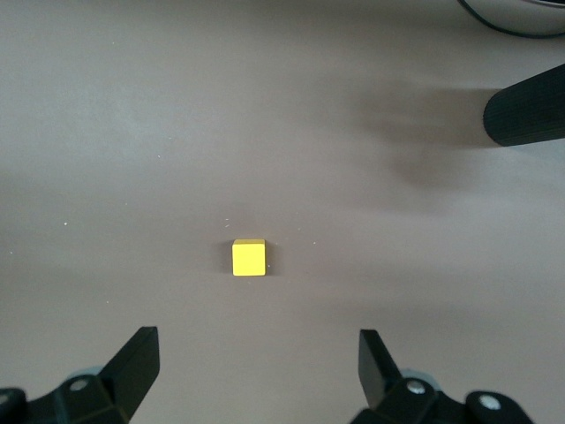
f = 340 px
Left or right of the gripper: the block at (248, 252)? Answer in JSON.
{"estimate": "left"}
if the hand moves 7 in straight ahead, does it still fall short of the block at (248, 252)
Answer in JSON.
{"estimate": true}
